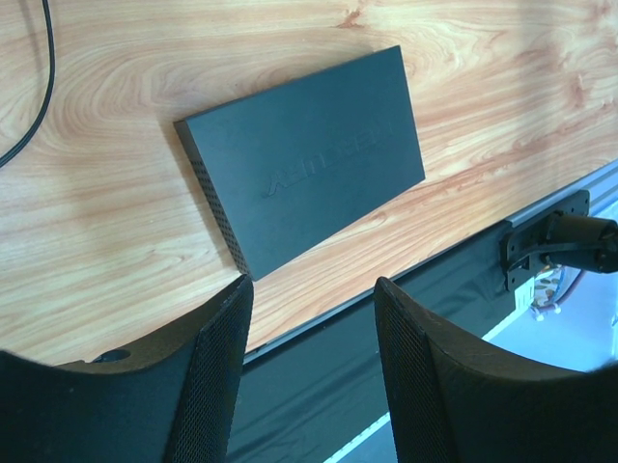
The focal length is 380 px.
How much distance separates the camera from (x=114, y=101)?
18.9cm

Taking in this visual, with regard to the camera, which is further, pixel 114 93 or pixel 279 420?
pixel 279 420

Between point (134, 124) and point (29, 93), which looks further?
point (134, 124)

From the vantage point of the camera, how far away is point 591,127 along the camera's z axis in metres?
0.497

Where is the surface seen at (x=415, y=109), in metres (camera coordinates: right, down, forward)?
(0.082, -0.103, 0.308)

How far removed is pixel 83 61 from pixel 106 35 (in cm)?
1.7

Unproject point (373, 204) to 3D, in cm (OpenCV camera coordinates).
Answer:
(4.1, -2.1, 26.6)

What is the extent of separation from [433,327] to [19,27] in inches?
8.21

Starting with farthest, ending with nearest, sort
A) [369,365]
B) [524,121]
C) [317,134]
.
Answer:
1. [524,121]
2. [369,365]
3. [317,134]

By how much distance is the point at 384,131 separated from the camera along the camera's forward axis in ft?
0.855

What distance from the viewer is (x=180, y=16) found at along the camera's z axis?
0.199 meters

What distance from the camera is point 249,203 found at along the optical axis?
214mm

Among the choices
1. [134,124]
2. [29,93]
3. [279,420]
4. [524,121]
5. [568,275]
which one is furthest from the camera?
[568,275]

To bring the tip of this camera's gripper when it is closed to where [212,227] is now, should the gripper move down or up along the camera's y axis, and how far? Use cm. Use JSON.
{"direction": "up", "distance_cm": 2.5}

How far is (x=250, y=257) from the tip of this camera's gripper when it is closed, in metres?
0.080

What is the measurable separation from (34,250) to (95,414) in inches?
6.77

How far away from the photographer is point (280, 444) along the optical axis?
0.937 ft

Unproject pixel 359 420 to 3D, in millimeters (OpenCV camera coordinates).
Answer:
(39, 164, 330)

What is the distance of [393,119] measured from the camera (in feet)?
0.864

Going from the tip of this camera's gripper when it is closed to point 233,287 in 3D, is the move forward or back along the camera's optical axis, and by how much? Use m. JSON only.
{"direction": "back", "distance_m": 0.021}

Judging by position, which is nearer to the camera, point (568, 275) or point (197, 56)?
point (197, 56)

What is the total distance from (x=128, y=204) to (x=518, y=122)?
0.384 metres

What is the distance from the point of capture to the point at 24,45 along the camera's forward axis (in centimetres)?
16.6

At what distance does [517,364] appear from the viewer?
6.6 centimetres

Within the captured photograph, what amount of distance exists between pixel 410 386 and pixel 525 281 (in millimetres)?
421

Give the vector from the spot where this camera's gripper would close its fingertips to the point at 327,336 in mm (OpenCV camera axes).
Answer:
(11, 60, 148)

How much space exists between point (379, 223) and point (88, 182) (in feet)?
0.676
